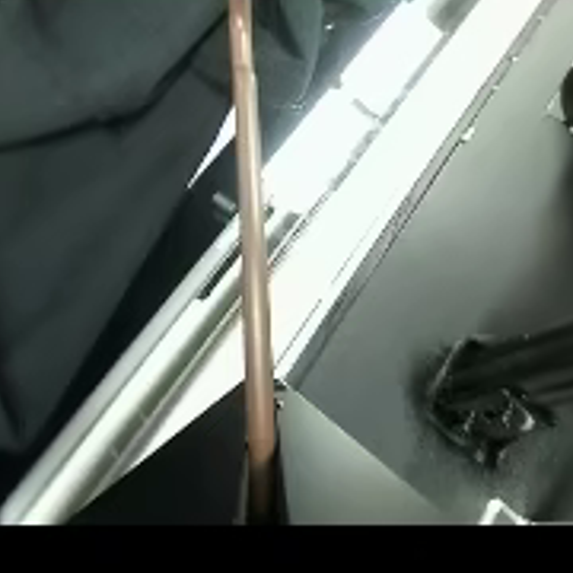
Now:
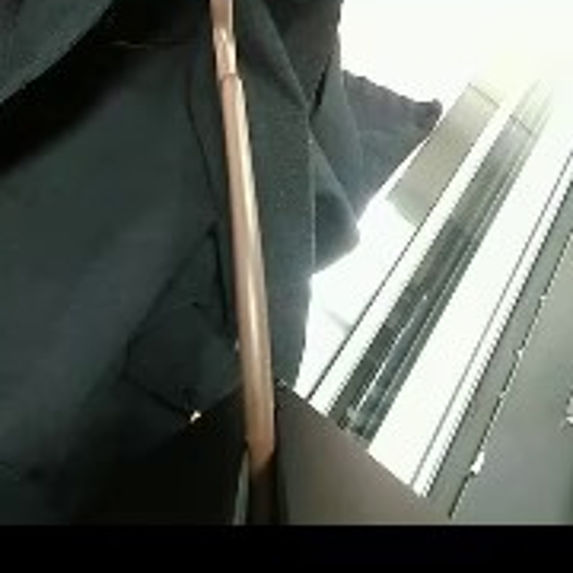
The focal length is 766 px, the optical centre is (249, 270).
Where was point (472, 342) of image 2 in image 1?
[459, 50]
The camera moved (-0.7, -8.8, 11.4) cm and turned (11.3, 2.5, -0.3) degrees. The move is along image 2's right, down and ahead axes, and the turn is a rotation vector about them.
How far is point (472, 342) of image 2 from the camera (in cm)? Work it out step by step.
Same point in image 1: (459, 50)
Lens distortion: small
Without the rotation = (459, 50) rotated by (-11.3, -2.5, 0.3) degrees = (417, 209)
Parallax in y = 209 − 342 = -133 px
Pixels from centre = 209 − 270 = -61 px
Depth = (focal length × move down − pixels from centre × move ahead) / parallax = (766 × (-8.8) − (-61) × 11.4) / (-133) = (-6740.8 − (-695.4)) / (-133) = -6045.4 / (-133) = 45.5 cm
